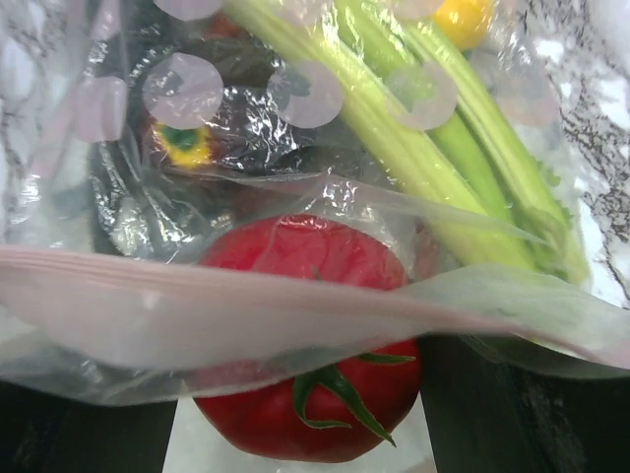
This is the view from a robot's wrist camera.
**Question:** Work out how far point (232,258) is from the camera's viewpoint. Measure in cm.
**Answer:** ~10.6 cm

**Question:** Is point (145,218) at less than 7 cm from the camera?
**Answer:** No

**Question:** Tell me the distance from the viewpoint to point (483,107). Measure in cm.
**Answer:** ~13.6 cm

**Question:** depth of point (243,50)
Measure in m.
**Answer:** ~0.142 m

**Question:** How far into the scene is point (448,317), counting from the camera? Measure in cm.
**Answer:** ~10.4 cm

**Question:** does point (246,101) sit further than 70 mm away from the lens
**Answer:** Yes

